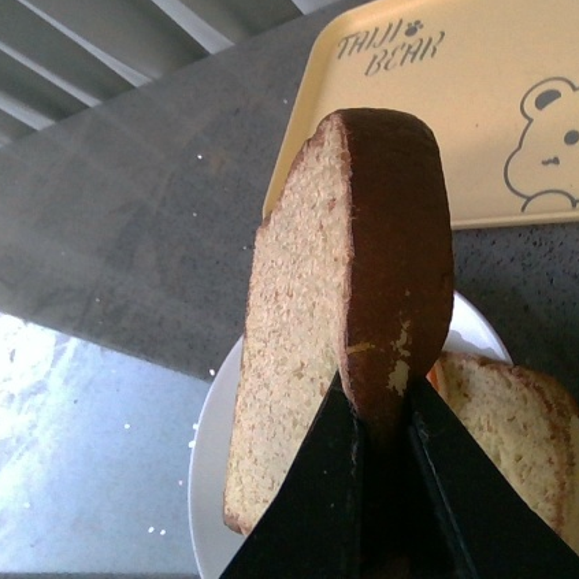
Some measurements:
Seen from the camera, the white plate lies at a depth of 0.285m.
